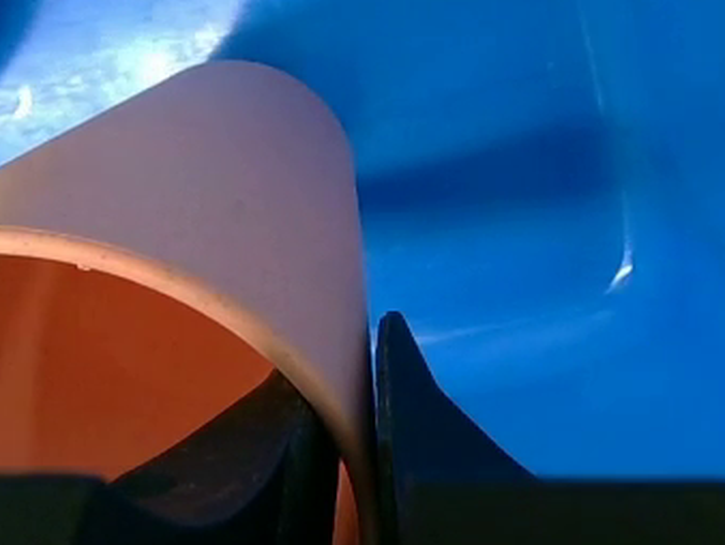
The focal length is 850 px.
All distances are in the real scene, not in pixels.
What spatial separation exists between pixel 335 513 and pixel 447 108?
0.146m

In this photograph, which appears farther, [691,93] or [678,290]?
[678,290]

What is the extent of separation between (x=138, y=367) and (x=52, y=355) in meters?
0.017

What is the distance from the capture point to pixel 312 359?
0.336 feet

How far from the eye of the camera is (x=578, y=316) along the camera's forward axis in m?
0.267

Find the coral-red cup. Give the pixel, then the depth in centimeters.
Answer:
(97, 290), 17.3 centimeters

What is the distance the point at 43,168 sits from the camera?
125mm

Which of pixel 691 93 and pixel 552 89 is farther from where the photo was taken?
pixel 552 89

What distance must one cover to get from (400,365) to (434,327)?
16.1 centimetres

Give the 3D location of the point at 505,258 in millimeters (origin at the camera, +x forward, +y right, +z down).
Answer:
(262, 45, -5)

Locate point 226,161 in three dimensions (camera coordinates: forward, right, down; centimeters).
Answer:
(14.3, -2.3, -1.9)

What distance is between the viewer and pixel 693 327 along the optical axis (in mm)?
241

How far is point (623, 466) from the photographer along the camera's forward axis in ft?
0.726

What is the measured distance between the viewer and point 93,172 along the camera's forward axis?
4.77 inches

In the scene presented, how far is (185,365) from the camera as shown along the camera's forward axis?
17.4cm

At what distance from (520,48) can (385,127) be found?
0.045 meters

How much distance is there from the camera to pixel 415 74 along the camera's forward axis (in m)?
0.240

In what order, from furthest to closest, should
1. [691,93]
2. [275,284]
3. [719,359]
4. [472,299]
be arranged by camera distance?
[472,299] → [719,359] → [691,93] → [275,284]
